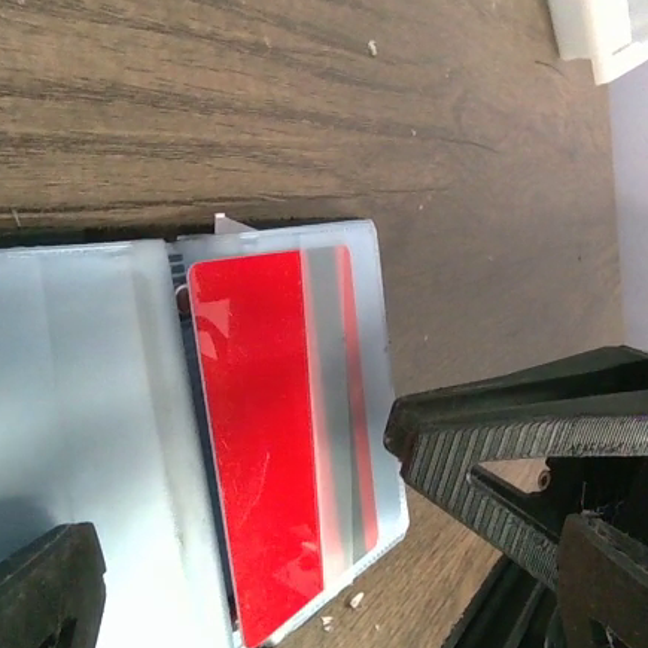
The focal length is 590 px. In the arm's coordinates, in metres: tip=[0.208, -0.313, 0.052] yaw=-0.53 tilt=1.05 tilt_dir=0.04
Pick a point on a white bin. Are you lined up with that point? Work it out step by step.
White bin: pixel (615, 26)
Going straight down, the gripper lands at: (186, 527)
Gap right in the picture ≈ 0.297 m
Gap up in the picture ≈ 0.237 m
Picture right, in the arm's axes = (cos(yaw), sin(yaw)) = (cos(-0.53), sin(-0.53)) = (0.863, -0.506)
Picture up, in the arm's axes = (-sin(yaw), cos(yaw)) = (0.506, 0.863)
Move = gap right · picture right + gap up · picture up = 0.297 · (0.863, -0.506) + 0.237 · (0.506, 0.863) = (0.376, 0.054) m
New position = tip + move = (0.208, -0.313) + (0.376, 0.054) = (0.584, -0.259) m
Length of the move = √(0.376² + 0.054²) = 0.380 m
Lined up (within 0.02 m)? 0.380 ≥ 0.02, so no
